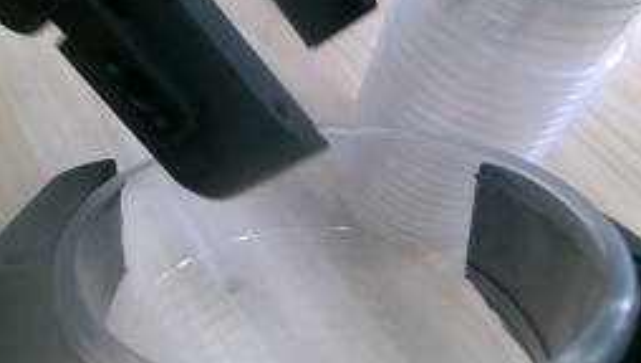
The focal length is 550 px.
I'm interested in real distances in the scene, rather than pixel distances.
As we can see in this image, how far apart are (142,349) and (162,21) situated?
0.428 feet

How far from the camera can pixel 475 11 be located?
6.17 inches

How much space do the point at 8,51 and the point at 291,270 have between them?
174 millimetres

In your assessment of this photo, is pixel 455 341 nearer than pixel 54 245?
No

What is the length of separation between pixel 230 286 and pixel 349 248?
0.164 feet

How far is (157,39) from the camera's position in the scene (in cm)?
7.6

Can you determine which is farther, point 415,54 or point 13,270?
point 415,54

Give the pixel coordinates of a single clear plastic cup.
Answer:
(346, 341)

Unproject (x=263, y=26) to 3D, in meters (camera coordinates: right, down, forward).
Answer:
(-0.032, -0.086, 0.300)

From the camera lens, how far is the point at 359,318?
200mm

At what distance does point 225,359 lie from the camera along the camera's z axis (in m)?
0.179

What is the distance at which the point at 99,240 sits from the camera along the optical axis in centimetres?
8.5

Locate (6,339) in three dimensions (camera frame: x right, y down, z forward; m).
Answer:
(-0.041, 0.021, 0.068)

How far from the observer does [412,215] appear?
209 mm

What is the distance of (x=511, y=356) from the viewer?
0.672 ft

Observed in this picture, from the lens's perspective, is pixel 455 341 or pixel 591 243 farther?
pixel 455 341

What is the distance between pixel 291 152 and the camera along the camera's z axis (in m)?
0.086

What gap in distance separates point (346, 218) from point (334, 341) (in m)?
0.053
